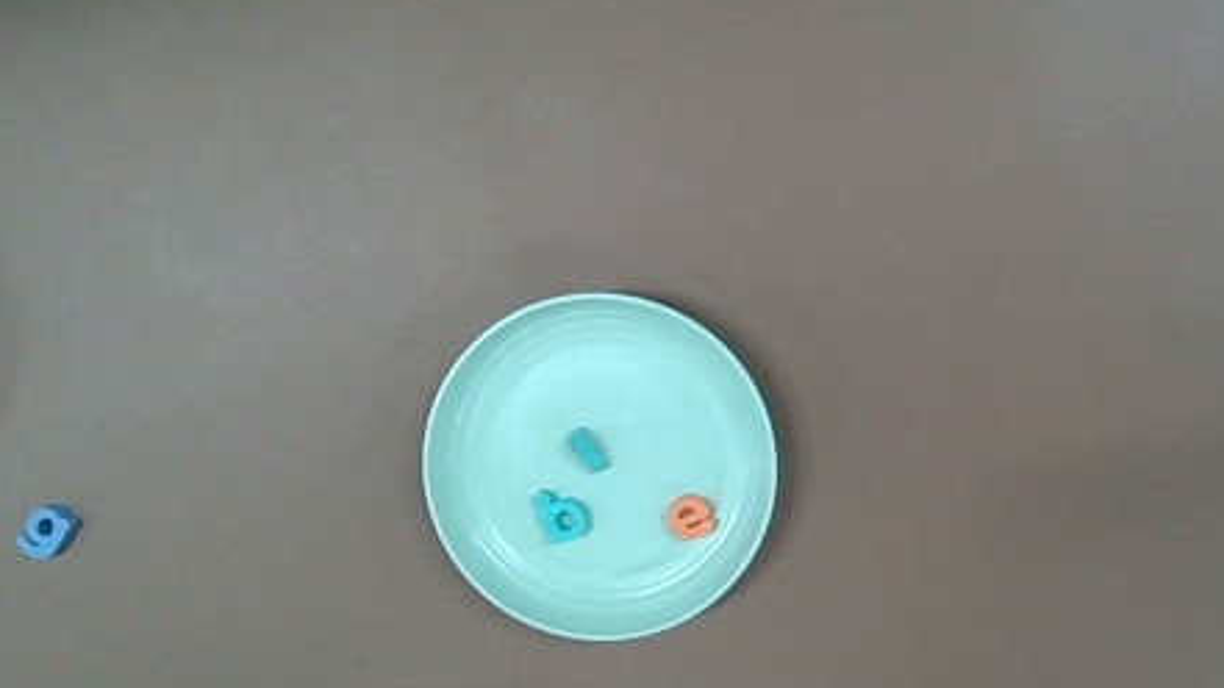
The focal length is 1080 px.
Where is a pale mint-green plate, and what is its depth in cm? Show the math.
Pixel: (617, 367)
Edges: (423, 467), (775, 467)
Size in pixels = 775 - 423 = 352 px
True size ≈ 19.9 cm
Distance = focal length * true size / size in pixels = 1080 * 19.9 / 352 = 61.1 cm
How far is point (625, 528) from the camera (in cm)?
62.1
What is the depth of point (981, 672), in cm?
63.1
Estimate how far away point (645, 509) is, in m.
0.62
